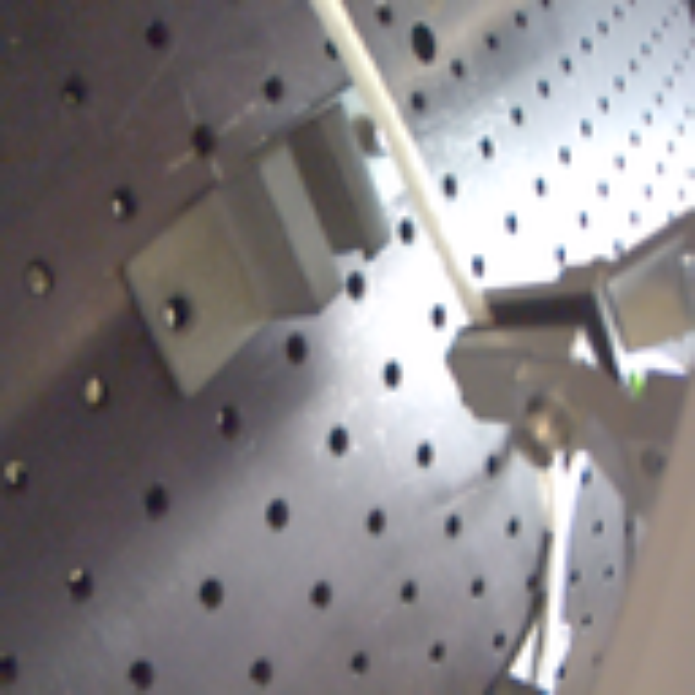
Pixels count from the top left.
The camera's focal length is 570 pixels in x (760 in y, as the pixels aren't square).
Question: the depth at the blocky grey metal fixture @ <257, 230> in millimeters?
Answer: 132 mm

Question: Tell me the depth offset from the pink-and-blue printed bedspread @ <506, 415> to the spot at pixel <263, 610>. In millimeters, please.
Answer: Not in view

